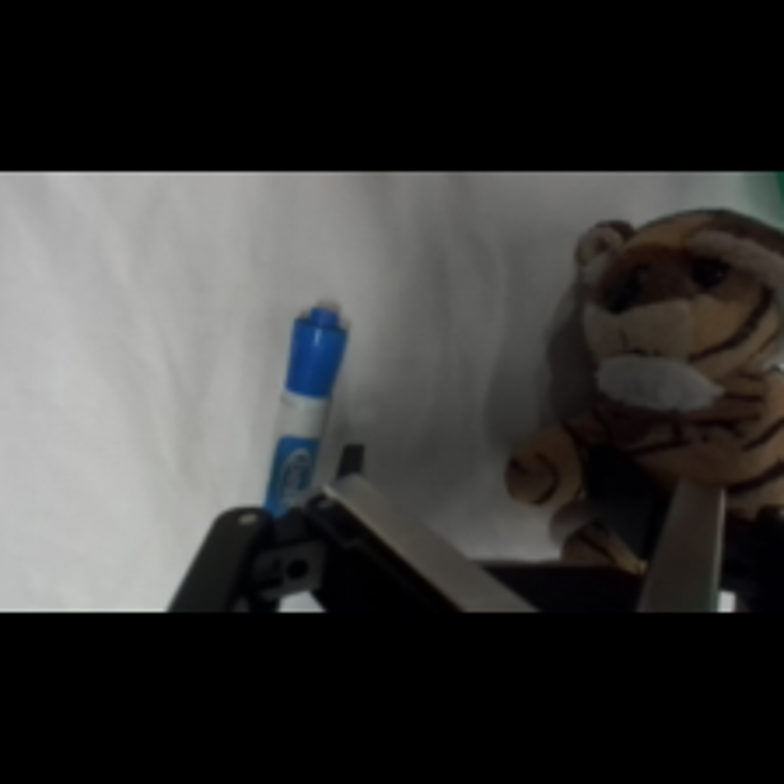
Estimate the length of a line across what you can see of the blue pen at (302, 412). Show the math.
Actual span ~ 1.4 cm
Endpoints: (283, 409), (324, 417)
Apparent span = sqrt((324 - 283)**2 + (417 - 409)**2) = 42 px
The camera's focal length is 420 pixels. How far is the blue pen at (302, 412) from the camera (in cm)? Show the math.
Depth = focal length * actual span / apparent span = 420 * 1.4 / 42 = 14.0 cm
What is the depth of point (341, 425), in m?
0.163
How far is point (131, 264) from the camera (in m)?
0.142
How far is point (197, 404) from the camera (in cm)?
15.6
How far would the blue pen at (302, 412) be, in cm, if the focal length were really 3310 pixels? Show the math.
Depth = focal length * actual span / apparent span = 3310 * 1.4 / 42 = 110.3 cm
